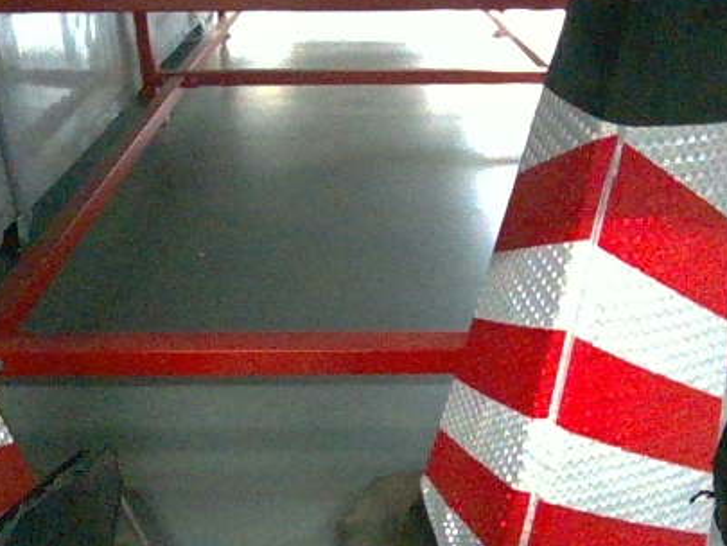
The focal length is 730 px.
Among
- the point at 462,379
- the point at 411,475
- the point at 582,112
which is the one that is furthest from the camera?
the point at 411,475

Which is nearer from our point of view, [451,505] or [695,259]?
[695,259]

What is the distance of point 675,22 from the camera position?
15.98 inches

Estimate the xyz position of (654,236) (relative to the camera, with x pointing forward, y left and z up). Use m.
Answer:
(0.451, -0.179, 0.022)

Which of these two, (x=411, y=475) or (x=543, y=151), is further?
(x=411, y=475)

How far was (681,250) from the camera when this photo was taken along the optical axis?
1.507 feet

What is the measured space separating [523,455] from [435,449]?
0.578 ft

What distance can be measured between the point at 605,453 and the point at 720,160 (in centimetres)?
21.1

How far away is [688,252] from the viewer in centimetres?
46.1

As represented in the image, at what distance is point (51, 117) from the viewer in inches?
56.70

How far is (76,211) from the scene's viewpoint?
1.193m

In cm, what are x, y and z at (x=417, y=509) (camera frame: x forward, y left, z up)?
(74.6, -5.6, -24.7)

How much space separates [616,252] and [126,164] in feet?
3.990

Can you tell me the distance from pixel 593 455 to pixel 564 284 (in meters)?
0.132

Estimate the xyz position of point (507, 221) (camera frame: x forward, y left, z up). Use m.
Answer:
(0.550, -0.108, 0.038)

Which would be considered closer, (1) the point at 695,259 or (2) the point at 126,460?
(1) the point at 695,259

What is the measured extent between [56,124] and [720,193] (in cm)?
133.7

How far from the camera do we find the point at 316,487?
843mm

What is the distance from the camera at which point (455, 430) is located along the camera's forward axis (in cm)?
63.3

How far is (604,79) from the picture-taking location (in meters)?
0.429

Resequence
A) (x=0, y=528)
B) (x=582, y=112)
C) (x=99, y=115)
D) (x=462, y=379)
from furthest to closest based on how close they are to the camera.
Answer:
(x=99, y=115) > (x=462, y=379) > (x=582, y=112) > (x=0, y=528)

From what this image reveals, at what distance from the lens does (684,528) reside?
559 millimetres

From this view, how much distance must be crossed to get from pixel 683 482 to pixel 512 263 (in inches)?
8.25
